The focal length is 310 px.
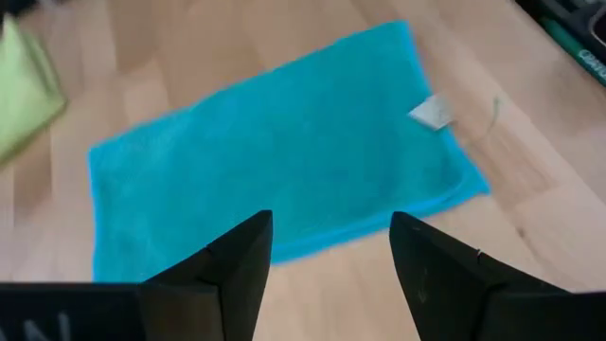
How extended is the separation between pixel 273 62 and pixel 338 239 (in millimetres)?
163

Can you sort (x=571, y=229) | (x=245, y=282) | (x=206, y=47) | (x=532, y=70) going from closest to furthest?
(x=245, y=282), (x=571, y=229), (x=532, y=70), (x=206, y=47)

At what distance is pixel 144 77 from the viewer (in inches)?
12.12

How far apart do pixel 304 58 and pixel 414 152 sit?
0.399ft

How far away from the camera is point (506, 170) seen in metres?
0.188

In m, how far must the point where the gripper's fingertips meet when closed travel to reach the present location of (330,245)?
0.097

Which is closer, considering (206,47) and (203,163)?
(203,163)

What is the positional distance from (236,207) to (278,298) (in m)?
0.069

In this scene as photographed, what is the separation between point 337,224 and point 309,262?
0.032 m

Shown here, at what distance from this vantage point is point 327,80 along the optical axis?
9.08 inches

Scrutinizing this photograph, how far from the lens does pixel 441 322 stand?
0.073m

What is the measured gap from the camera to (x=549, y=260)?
0.547ft

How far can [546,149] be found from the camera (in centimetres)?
18.5

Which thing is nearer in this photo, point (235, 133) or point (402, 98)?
point (402, 98)

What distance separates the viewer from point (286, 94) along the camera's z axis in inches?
9.40

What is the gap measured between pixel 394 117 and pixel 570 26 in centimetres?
12.8

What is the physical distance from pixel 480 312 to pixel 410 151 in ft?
0.481

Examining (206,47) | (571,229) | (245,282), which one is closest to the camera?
(245,282)

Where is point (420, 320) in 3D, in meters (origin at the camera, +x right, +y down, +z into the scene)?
(0.032, 0.040, 0.084)

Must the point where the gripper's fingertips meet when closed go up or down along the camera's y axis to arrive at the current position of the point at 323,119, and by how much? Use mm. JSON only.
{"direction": "up", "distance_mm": 57}

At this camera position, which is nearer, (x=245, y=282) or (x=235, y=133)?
(x=245, y=282)

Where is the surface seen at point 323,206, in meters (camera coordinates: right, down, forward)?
(0.012, 0.022, 0.204)

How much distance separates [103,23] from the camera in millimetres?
358

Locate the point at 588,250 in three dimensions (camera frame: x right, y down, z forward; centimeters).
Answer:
(15.2, 4.2, 16.3)

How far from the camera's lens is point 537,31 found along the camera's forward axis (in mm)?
211

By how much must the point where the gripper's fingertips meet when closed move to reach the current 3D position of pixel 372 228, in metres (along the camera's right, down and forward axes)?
(0.033, 0.017, 0.087)

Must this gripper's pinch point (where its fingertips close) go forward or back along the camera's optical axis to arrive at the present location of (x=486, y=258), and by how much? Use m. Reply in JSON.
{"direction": "back", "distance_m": 0.039}
